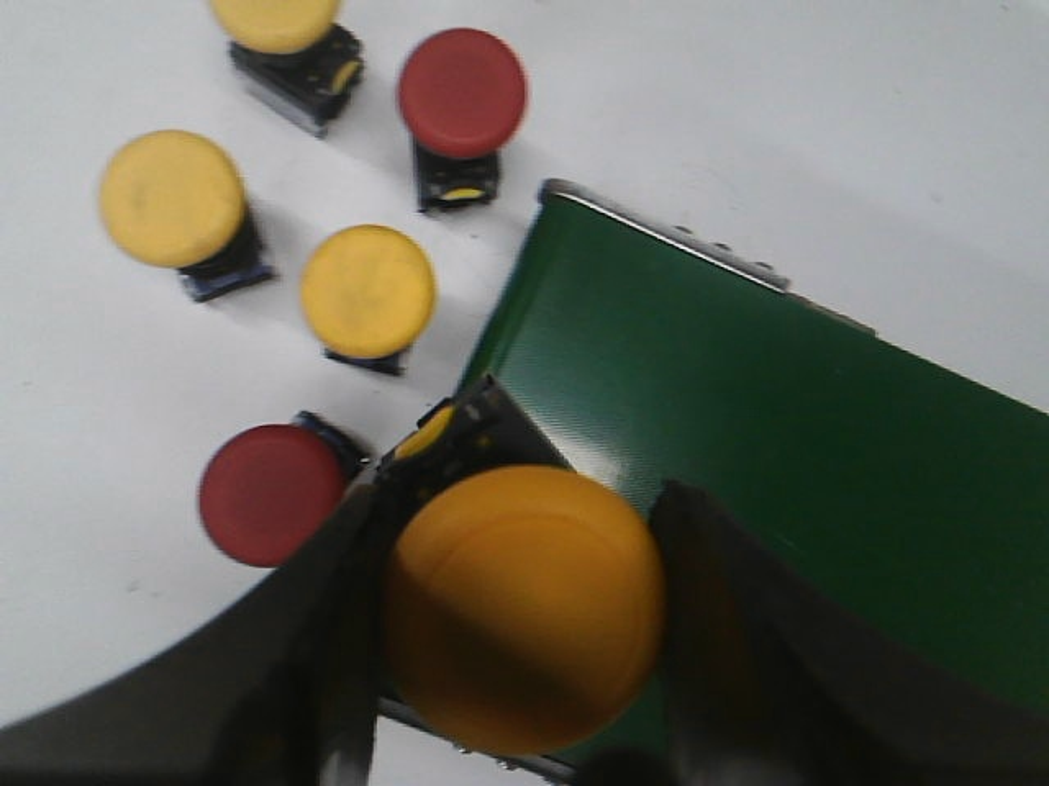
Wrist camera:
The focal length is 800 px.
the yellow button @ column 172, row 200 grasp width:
0.04 metres
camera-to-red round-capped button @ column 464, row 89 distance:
0.23 metres
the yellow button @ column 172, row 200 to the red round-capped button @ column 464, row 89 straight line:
0.09 metres
